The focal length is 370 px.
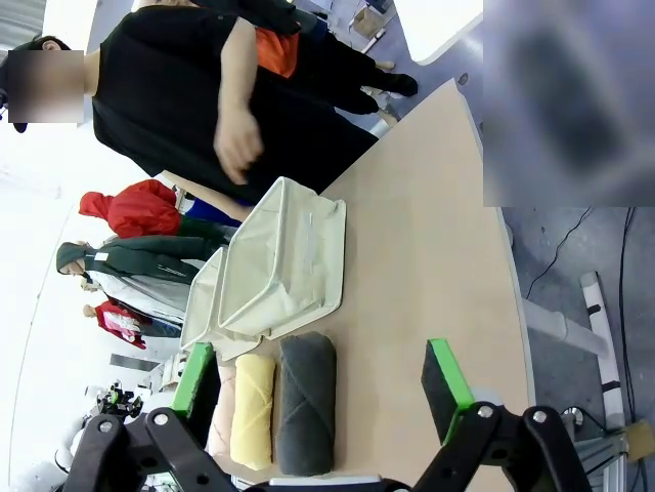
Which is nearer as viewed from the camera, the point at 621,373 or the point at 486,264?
the point at 486,264

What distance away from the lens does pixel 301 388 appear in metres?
0.502

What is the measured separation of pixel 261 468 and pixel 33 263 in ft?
15.571

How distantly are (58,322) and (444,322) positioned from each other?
480.7 cm

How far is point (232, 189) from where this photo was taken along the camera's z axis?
2.981ft

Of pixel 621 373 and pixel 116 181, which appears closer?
pixel 621 373

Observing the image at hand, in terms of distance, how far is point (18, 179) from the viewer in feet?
11.439

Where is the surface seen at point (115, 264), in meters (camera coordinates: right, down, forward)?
(-1.134, 0.060, 1.717)

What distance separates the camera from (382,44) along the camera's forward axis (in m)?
2.537

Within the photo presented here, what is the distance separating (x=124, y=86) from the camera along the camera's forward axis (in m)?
0.683

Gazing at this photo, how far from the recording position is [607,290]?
0.881 m

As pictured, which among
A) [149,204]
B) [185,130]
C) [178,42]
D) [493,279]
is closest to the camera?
[493,279]

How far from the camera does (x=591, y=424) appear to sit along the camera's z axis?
79.1 cm

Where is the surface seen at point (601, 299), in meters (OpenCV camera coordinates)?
(0.822, 0.139, 0.883)

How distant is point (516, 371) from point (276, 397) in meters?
0.501

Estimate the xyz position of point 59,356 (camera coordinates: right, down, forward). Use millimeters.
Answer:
(-3267, 1243, 3471)

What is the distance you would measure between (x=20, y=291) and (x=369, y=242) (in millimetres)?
4840

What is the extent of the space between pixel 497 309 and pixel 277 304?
35.1 centimetres

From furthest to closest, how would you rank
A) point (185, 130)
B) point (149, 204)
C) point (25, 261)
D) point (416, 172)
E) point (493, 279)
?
point (25, 261) → point (149, 204) → point (185, 130) → point (416, 172) → point (493, 279)

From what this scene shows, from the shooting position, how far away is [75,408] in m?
3.340

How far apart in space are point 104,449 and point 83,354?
4.831 metres

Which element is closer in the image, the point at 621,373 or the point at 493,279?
the point at 493,279

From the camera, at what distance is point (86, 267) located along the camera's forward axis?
1739 mm
